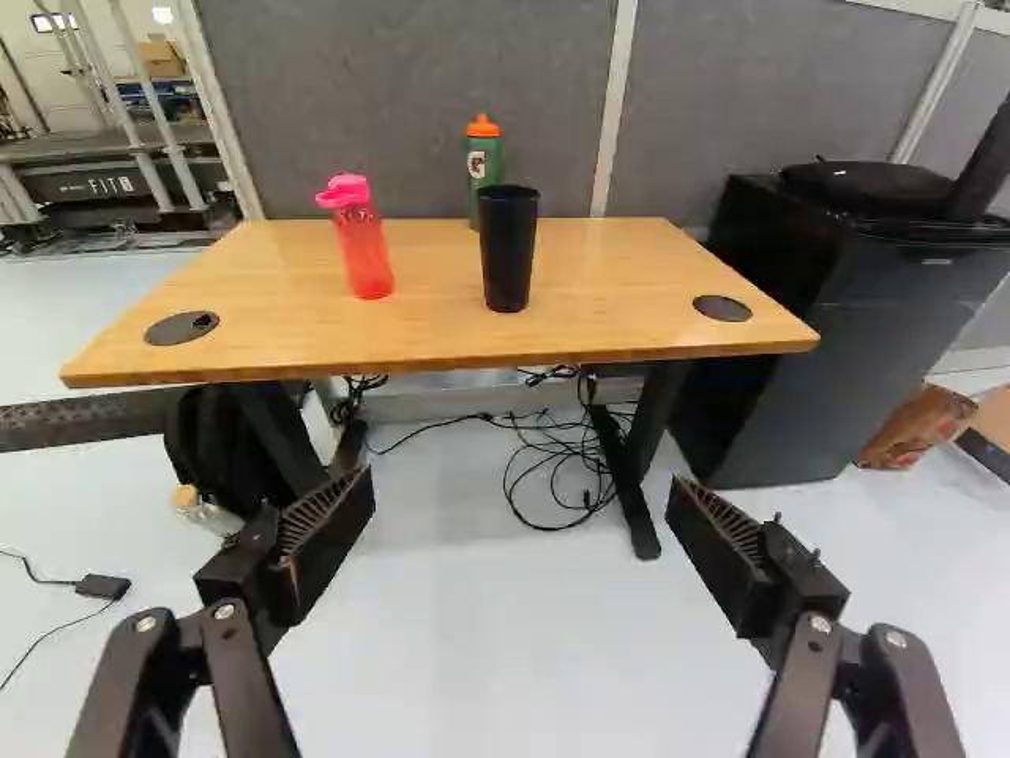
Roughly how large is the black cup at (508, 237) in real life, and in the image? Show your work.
Physical size ~ 17.9 cm
Endpoints: (508, 185), (508, 311)
Size in the image = 311 - 185 = 126 px
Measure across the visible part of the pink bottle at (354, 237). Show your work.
Physical size ~ 6.3 cm
Endpoints: (339, 243), (381, 228)
Size in the image = sqrt((381 - 339)**2 + (243 - 228)**2) = 45 px
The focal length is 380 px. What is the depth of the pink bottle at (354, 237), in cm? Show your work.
Distance = focal length * physical size / size in the image = 380 * 6.3 / 45 = 53.2 cm
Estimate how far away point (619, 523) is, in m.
1.065
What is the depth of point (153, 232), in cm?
254.8
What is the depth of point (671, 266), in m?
0.764
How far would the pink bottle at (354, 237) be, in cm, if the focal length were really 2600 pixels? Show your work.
Distance = focal length * physical size / size in the image = 2600 * 6.3 / 45 = 364.0 cm
